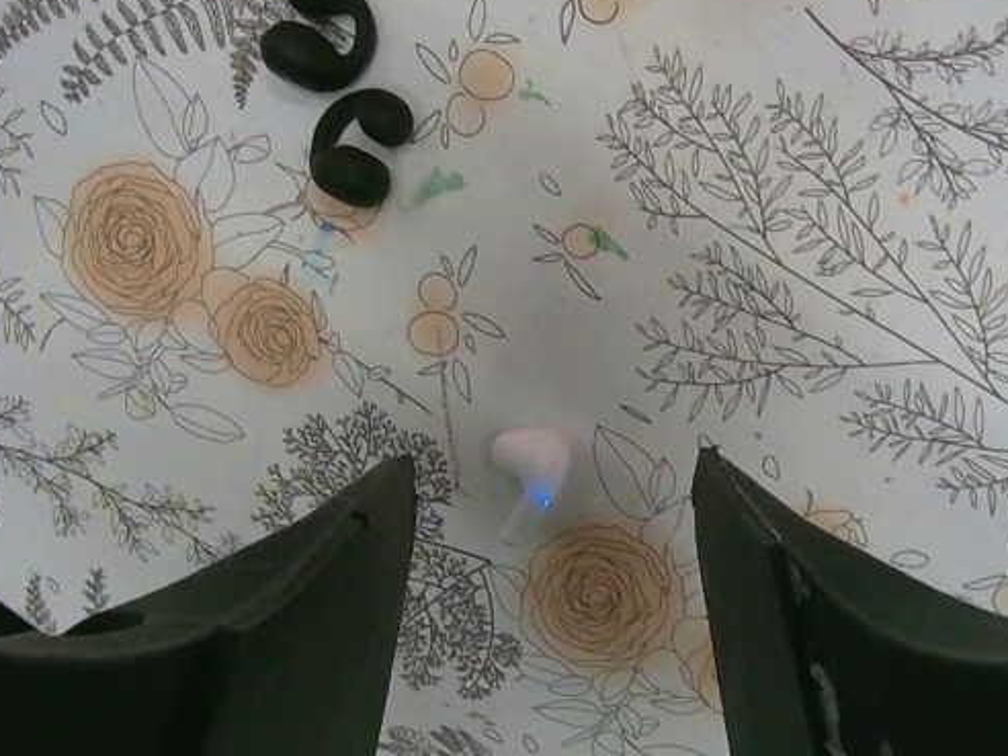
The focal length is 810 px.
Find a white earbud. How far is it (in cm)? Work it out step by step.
Pixel: (531, 455)
Opposite edges: (529, 429), (529, 525)
Span in the image = 525 − 429 = 96 px
True span ≈ 2.5 cm
Depth = focal length × true span ÷ span in the image = 810 × 2.5 ÷ 96 = 21.1 cm
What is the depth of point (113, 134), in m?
0.197
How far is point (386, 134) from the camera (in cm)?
18.0
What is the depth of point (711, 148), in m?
0.179
